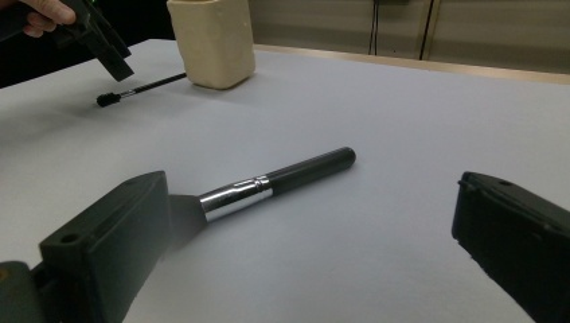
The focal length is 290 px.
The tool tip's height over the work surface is 8 cm.
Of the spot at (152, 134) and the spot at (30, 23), the spot at (30, 23) is higher.
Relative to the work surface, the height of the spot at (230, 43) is 6 cm.
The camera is 15 cm above the work surface.
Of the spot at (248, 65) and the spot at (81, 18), the spot at (248, 65) is lower.
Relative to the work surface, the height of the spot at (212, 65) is 4 cm.
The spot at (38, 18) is 11 cm above the work surface.
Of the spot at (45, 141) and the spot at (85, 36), the spot at (85, 36) is higher.
